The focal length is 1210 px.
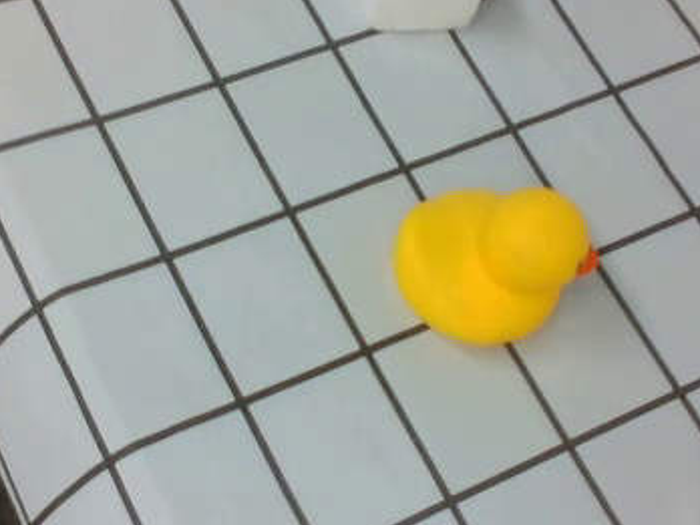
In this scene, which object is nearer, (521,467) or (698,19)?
(521,467)

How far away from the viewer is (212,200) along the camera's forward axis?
37.2cm

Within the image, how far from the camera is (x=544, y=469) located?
0.356 m

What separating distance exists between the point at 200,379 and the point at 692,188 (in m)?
0.176

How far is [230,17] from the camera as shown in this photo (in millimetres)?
399

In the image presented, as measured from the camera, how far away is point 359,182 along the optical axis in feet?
1.261

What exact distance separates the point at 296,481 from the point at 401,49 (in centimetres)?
15.2

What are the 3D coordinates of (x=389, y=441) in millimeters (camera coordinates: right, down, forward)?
(11, 52, 351)

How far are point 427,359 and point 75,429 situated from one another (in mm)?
106

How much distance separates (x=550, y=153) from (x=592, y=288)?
1.90 inches

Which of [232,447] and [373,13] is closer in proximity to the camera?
[232,447]

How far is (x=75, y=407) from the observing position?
34.1 centimetres

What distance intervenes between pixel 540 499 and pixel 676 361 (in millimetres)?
65

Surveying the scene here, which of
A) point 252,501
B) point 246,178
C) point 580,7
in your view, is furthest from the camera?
point 580,7

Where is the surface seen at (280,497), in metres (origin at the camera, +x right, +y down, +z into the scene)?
(-0.019, 0.066, 0.337)

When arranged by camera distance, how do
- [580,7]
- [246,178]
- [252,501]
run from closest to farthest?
1. [252,501]
2. [246,178]
3. [580,7]

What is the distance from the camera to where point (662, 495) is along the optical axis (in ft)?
1.180

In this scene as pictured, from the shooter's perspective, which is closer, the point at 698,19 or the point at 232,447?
the point at 232,447

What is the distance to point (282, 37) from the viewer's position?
0.400m

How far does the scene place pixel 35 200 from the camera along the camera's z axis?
1.185 feet

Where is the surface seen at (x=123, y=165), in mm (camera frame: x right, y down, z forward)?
(-69, -30, 370)

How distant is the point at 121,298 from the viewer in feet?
1.157

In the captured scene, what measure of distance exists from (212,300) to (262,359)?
2.3 cm
